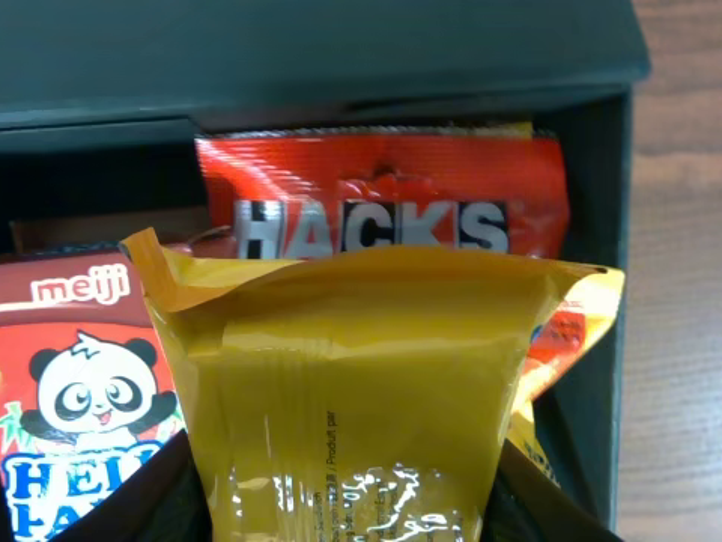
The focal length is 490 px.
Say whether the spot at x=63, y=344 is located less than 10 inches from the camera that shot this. Yes.
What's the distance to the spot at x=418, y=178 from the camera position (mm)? Approximately 152 millimetres.
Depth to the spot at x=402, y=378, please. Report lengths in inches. Its depth is about 2.7 inches.
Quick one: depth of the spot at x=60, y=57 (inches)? 4.4 inches or so.
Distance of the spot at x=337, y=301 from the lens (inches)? Looks like 2.8 inches.
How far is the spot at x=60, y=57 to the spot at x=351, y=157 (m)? Somewhere around 0.081 metres.
